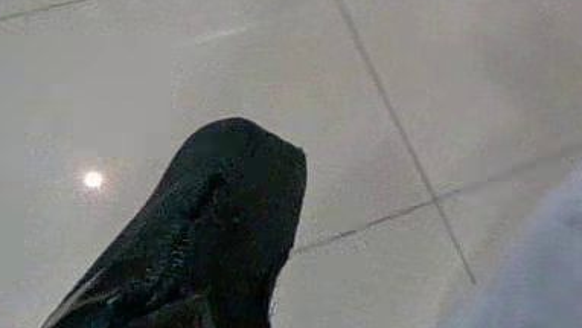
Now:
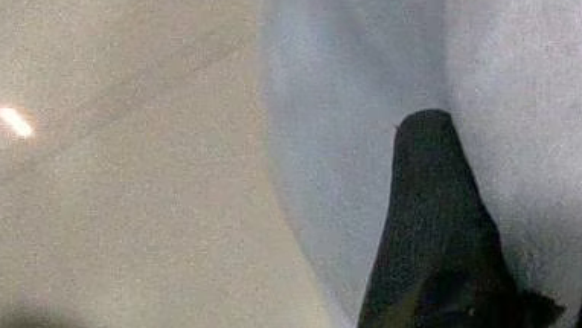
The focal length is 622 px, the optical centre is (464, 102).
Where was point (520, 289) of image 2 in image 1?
on the gripper
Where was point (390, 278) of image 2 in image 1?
on the gripper
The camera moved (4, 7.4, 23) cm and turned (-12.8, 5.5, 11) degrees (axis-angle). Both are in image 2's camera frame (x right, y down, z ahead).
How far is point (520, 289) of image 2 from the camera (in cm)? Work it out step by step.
Same point in image 1: it moves with the camera, so can't triangulate
Depth by eye ≈ 5.8 cm
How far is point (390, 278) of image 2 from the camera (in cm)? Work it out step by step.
Same point in image 1: it moves with the camera, so can't triangulate
Depth by eye ≈ 6.1 cm
